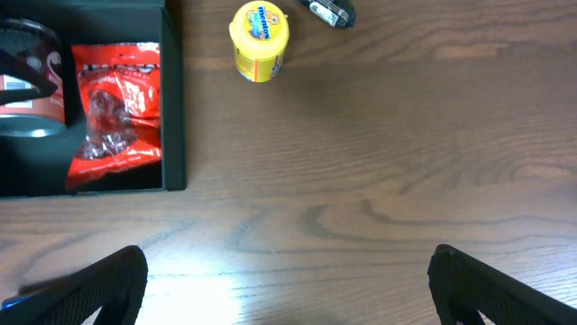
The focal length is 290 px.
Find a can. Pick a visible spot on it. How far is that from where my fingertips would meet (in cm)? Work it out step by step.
Where the fingertips would meet: at (285, 268), depth ≈ 9.5 cm
Can: at (259, 25), depth ≈ 27.9 cm
Forward = object depth - fingertip depth = 27.9 - 9.5 = 18.4 cm
Right of the fingertips ≈ -2.5 cm
Down from the fingertips ≈ -16.4 cm
Total distance = sqrt(forward^2 + right^2 + down^2) = sqrt(18.4^2 + (-2.5)^2 + (-16.4)^2) = 24.8 cm
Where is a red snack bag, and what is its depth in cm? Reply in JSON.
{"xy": [117, 68], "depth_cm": 31.0}
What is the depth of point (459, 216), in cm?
38.7
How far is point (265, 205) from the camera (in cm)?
35.8
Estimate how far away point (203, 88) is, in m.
0.360
